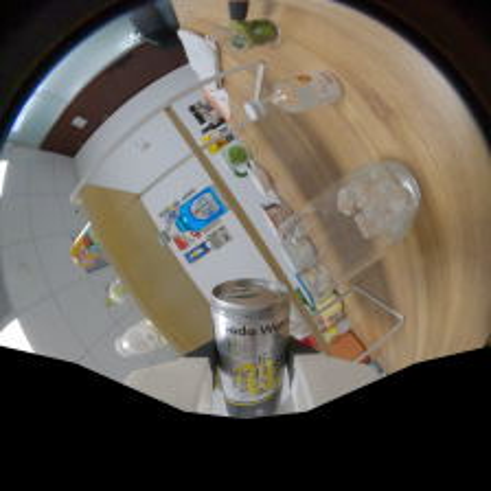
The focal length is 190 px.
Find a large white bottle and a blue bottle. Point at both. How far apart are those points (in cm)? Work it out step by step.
Large white bottle: pixel (303, 93), depth ≈ 11.5 cm
Blue bottle: pixel (207, 204), depth ≈ 21.2 cm
Gap across the image ≈ 12.3 cm
Depth gap = 21.2 - 11.5 = 9.7 cm
Total distance = √(gap across the image² + depth gap²) = √(12.3² + 9.7²) = 15.7 cm
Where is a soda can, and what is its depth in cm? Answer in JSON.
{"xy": [250, 318], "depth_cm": 9.5}
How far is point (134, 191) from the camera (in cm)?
196.9
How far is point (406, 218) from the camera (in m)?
0.11
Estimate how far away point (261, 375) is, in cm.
10.0
